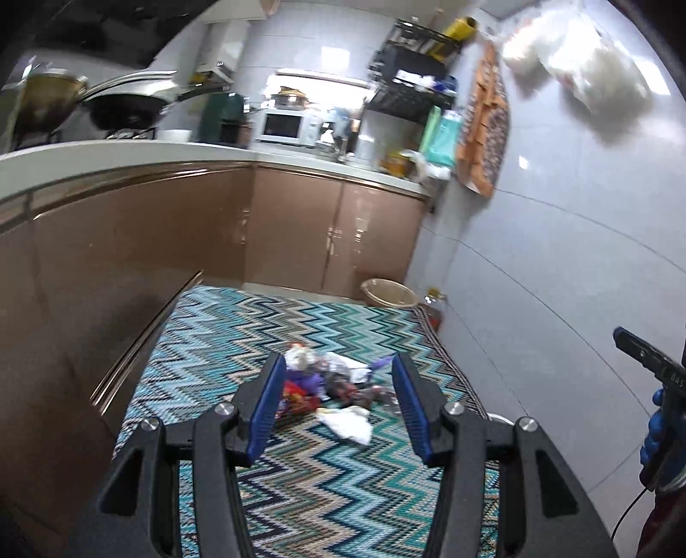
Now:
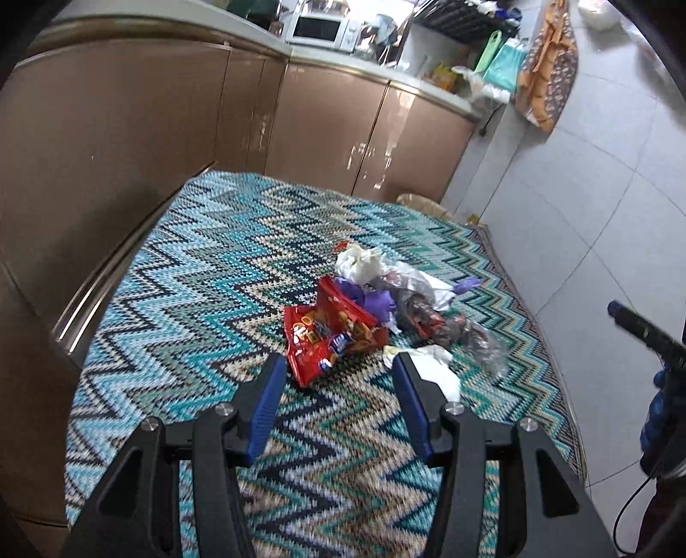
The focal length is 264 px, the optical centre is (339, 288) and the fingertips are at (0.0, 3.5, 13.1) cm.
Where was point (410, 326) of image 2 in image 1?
[335, 394]
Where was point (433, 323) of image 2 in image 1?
[348, 391]
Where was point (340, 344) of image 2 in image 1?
[282, 407]
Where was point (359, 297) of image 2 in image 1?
[298, 378]
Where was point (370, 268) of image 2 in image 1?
[303, 360]
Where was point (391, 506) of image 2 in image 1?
[324, 536]
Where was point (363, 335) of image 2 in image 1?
[299, 401]
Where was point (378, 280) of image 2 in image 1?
[311, 366]
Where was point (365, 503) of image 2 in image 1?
[305, 531]
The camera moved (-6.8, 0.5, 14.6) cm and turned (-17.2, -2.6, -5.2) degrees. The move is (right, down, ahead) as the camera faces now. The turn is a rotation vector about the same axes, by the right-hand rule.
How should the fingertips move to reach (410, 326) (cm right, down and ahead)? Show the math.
Same point in image 1: (335, 394)
Lens distortion: small
With the camera's turn undone = (335, 394) rotated by (17.2, 2.6, 5.2) degrees = (341, 309)
Disparity in x = 341 − 410 = -69 px
Pixels from centre = 341 − 339 = 2 px
Depth = (focal length × move right − pixels from centre × move ahead) / disparity = (264 × (-6.8) − 2 × 14.6) / (-69) = (-1795.2 − 29.2) / (-69) = -1824.4 / (-69) = 26.4 cm
Right of the camera ≈ 7.3 cm
Down from the camera ≈ 3.9 cm
Offset = (right, down, depth) − fingertips = (7.3, 3.9, 26.4) − (0.0, 3.5, 13.1) = (7.3, 0.4, 13.3) cm
Would the fingertips close on that exact spot? no
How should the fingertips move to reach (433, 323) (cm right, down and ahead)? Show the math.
Same point in image 1: (348, 391)
Lens distortion: too large to triangulate
Depth ≈ 24.1 cm
Right of the camera ≈ 9.0 cm
Down from the camera ≈ 3.3 cm
Offset = (right, down, depth) − fingertips = (9.0, 3.3, 24.1) − (0.0, 3.5, 13.1) = (9.0, -0.2, 11.0) cm
Would the fingertips close on that exact spot? no
